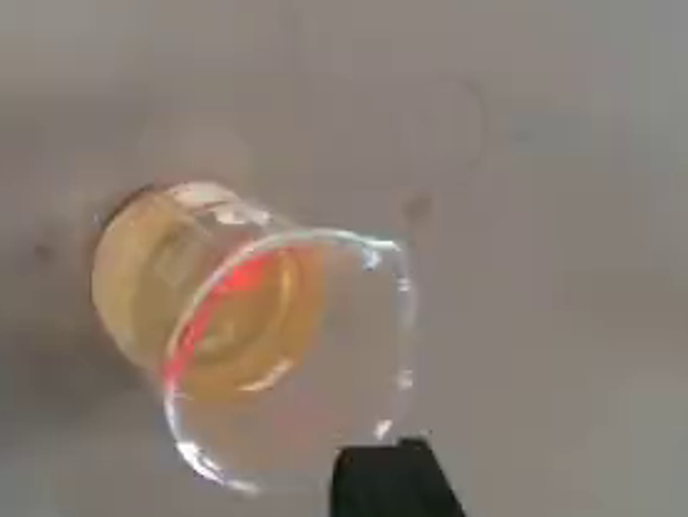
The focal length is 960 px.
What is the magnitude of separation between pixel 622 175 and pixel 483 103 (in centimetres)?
8.2

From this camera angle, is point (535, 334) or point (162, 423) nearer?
point (162, 423)

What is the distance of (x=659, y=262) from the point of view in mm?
458

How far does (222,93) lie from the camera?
33.7cm

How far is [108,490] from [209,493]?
41 millimetres

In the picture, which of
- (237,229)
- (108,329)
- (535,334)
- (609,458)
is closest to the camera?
(237,229)

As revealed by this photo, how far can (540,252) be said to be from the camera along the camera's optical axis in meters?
0.42

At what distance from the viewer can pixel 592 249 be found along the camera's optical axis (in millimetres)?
438

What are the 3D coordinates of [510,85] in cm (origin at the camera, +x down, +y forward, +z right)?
(-7.0, 39.4, 6.6)

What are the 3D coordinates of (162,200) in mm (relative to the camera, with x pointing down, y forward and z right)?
(-19, 315, -61)

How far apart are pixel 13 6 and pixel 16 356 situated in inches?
4.76

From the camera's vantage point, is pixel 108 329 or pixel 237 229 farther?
pixel 108 329

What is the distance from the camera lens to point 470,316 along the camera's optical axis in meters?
0.42

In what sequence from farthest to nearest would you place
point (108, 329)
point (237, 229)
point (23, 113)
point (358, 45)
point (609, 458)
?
point (609, 458) → point (358, 45) → point (108, 329) → point (23, 113) → point (237, 229)

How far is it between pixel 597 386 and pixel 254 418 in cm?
21.0

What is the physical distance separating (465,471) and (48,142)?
235 mm

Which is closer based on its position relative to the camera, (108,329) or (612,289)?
(108,329)

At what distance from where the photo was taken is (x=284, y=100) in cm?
34.9

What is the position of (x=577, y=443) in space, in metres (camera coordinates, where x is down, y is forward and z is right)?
(0.083, 0.465, 0.103)

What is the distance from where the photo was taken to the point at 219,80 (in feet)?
1.10

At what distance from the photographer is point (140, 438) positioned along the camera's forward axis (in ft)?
1.18

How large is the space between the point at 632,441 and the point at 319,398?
229mm

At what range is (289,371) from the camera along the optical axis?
0.32 meters
